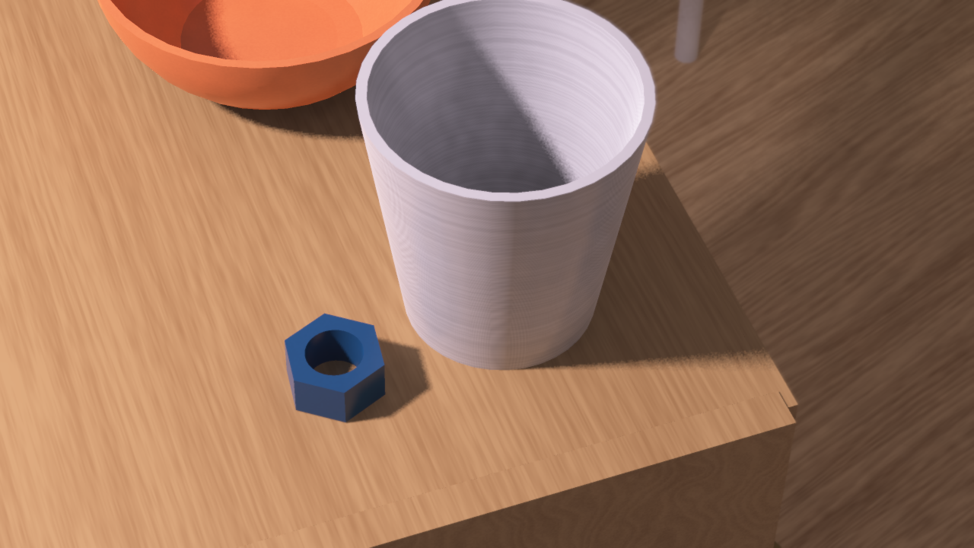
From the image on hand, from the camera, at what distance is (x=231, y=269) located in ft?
2.31

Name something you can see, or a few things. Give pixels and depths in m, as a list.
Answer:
- nut [335,346]: 0.677 m

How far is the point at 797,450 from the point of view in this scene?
8.216ft

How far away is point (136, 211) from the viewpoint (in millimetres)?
719

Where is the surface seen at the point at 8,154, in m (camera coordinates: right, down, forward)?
(-0.148, -0.037, 0.734)

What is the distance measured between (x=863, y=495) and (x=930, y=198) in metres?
0.44

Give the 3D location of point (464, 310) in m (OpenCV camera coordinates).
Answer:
(-0.006, 0.010, 0.657)

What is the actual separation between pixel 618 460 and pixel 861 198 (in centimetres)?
213.1

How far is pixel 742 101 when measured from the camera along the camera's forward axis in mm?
2851

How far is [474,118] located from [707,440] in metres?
0.11

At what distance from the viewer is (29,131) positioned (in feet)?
2.43

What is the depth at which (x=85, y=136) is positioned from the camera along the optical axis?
2.427ft

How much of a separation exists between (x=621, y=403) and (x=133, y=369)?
0.14m

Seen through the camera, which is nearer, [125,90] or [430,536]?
[430,536]

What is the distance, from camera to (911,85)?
2.87 metres

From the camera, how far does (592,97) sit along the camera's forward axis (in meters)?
0.67

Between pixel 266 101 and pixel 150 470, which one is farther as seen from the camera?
pixel 266 101

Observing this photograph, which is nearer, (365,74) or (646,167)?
(365,74)
